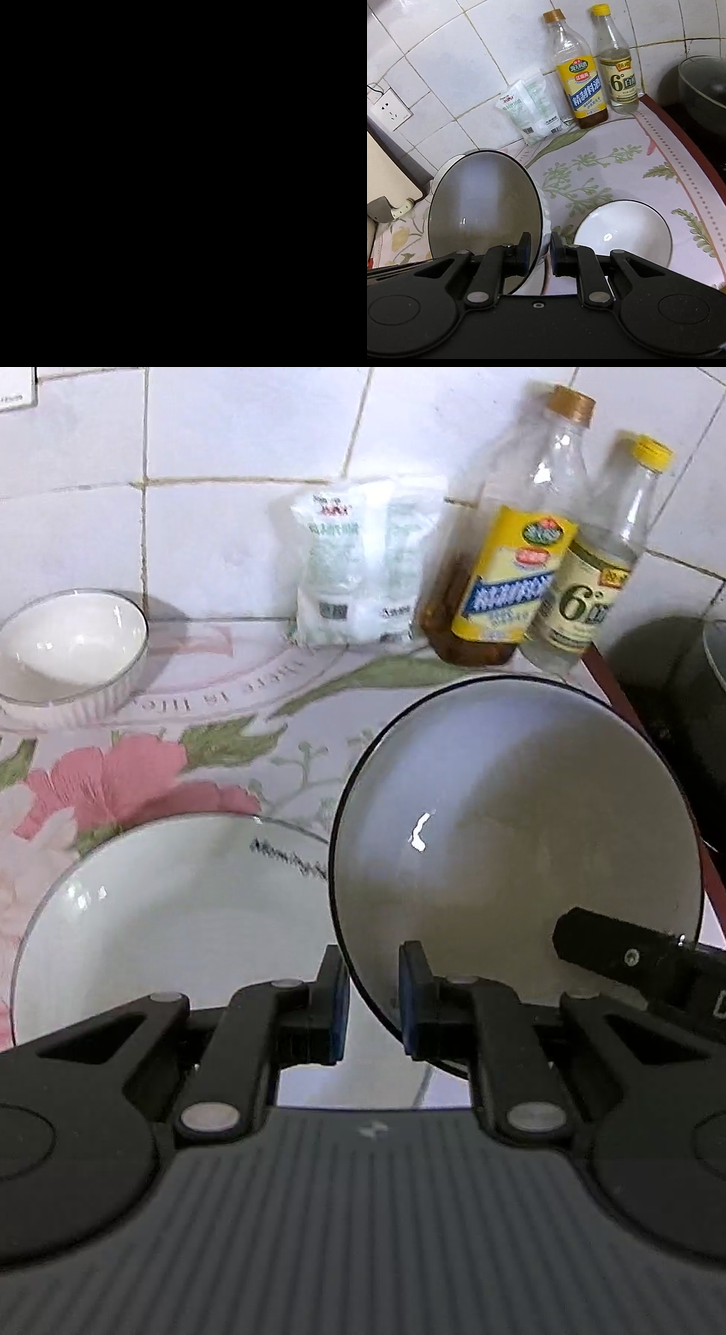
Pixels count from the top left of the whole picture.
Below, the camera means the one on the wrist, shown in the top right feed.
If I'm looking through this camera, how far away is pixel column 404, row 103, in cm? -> Approximately 37.1 centimeters.
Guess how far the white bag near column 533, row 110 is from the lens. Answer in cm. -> It's 41.9 centimeters away.
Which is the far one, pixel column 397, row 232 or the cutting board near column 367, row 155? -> It would be pixel column 397, row 232.
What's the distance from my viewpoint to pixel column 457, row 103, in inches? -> It's about 16.3 inches away.
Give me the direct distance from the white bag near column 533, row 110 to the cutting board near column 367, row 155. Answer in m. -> About 0.466 meters apart.
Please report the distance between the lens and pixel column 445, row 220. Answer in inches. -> That's 6.4 inches.
